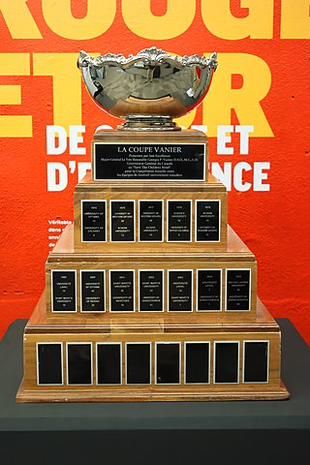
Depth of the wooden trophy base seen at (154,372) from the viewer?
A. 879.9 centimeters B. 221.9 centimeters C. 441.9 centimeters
B
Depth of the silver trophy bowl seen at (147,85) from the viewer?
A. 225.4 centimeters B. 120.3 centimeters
A
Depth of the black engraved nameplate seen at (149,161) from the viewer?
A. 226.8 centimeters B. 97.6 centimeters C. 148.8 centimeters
A
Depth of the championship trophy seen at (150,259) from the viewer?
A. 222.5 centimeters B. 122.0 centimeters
A
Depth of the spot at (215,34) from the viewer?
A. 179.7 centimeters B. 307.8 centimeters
B
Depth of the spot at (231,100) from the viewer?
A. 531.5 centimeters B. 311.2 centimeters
B
